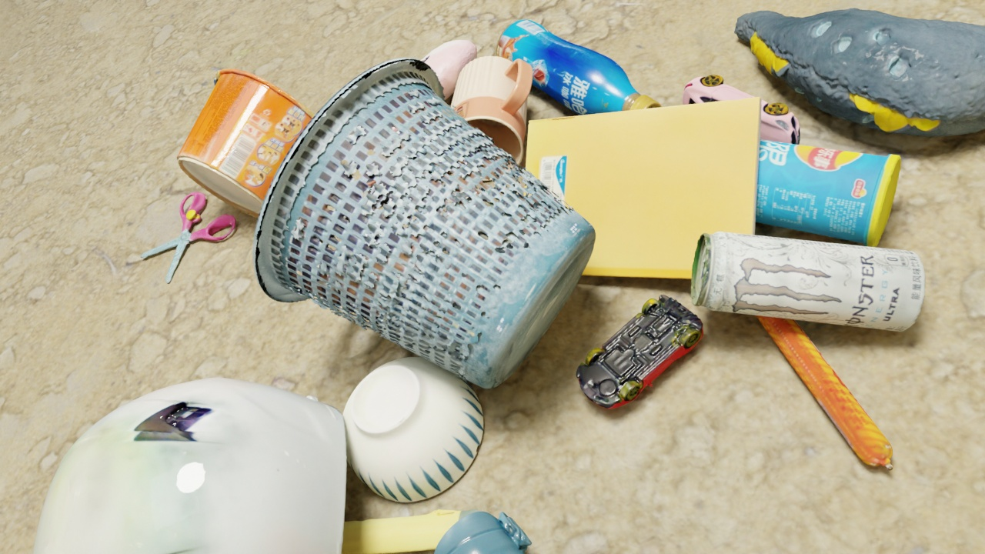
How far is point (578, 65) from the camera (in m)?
0.712
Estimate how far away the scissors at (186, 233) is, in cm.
84.2
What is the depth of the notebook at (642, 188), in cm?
60.0
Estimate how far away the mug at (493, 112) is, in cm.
72.7
